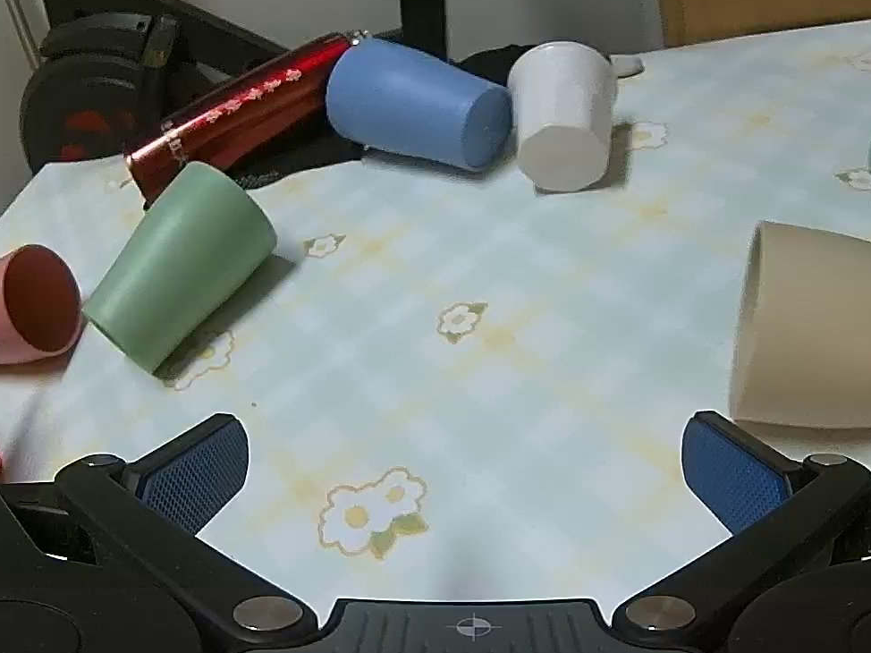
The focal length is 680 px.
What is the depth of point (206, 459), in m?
0.109
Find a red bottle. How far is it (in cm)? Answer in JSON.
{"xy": [250, 110], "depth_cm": 43.6}
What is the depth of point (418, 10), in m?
0.817
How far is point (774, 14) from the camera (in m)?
0.471
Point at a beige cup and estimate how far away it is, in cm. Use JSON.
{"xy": [856, 332], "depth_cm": 18.4}
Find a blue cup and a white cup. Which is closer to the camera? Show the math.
Blue cup: pixel (394, 97), depth ~ 38.7 cm
White cup: pixel (563, 86), depth ~ 34.6 cm
Comparison: 34.6 < 38.7
Closer: white cup
